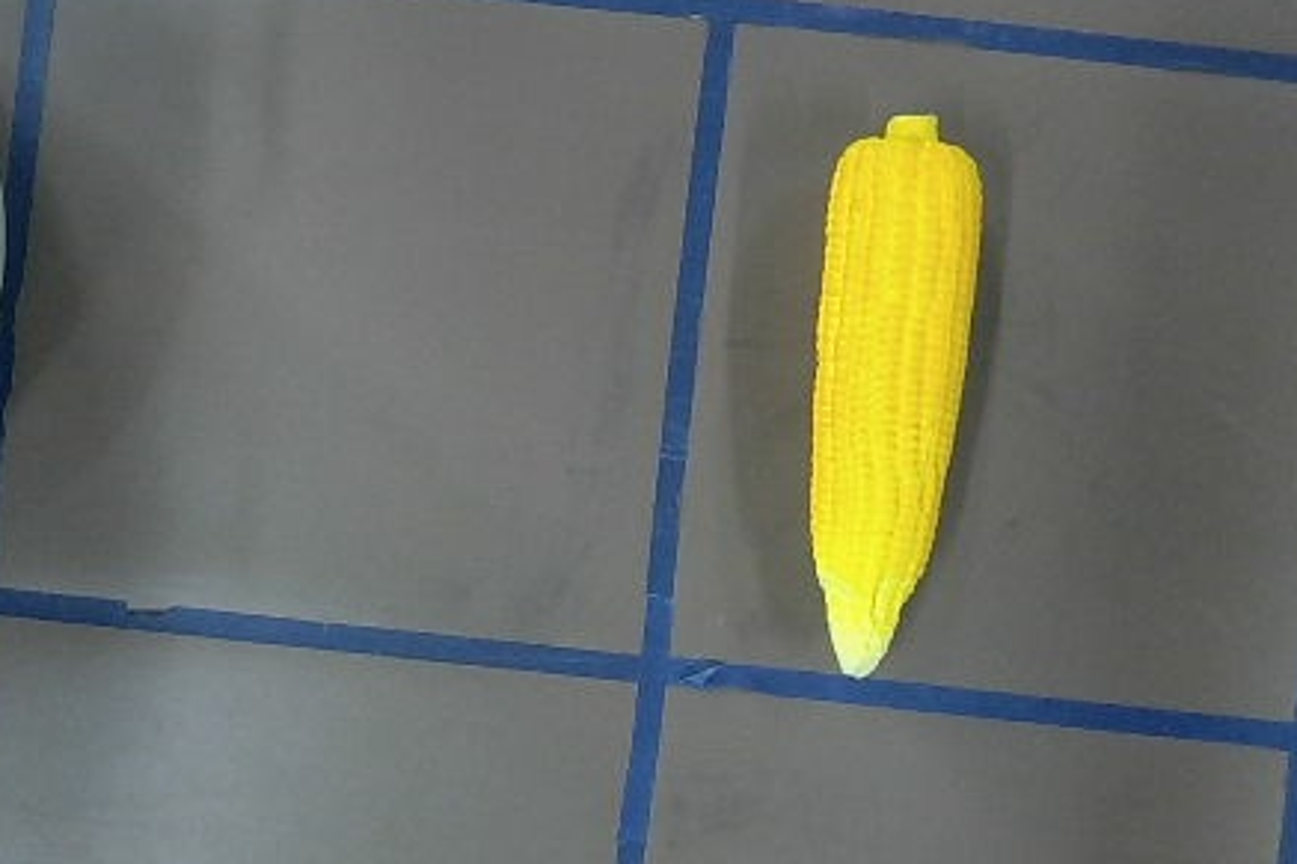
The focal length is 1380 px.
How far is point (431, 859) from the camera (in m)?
0.50
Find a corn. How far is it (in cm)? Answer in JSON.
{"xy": [903, 194], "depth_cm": 45.1}
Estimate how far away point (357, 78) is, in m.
0.49
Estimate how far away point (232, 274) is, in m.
0.50
